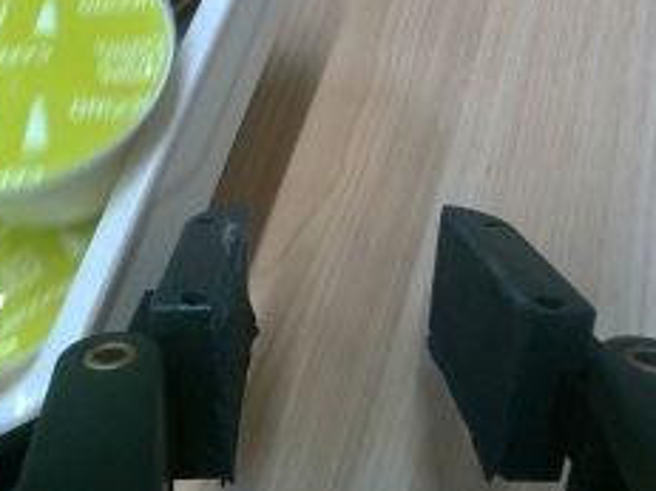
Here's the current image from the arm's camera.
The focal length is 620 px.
Quick one: depth of the spot at (x=410, y=387)? A rough figure will do. 13cm
Answer this for the image: the spot at (x=257, y=214) closer to the camera than the capsules near (x=4, y=38)? no
How far into the scene is the spot at (x=257, y=376), counting from the camera? A rough figure will do. 14cm
What depth does the camera see the spot at (x=592, y=245) at? A rough figure will do. 13cm
Need depth of the spot at (x=26, y=26) from the camera. A rough figure will do. 10cm
